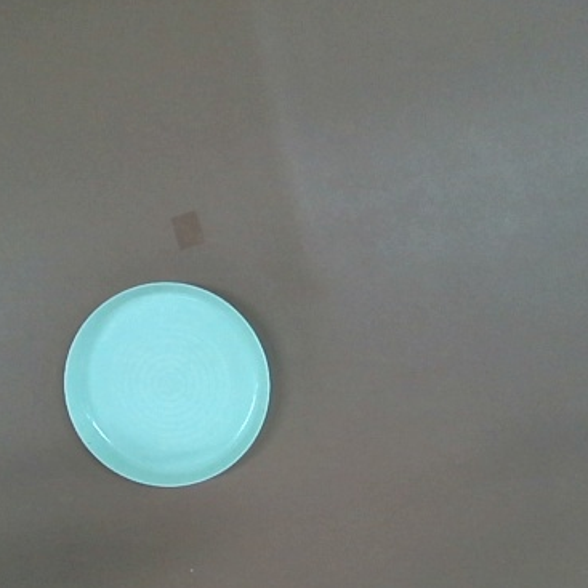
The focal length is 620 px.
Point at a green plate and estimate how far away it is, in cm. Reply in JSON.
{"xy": [165, 385], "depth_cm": 57.2}
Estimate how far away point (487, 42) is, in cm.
53.7
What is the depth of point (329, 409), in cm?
57.5
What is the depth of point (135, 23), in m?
0.537
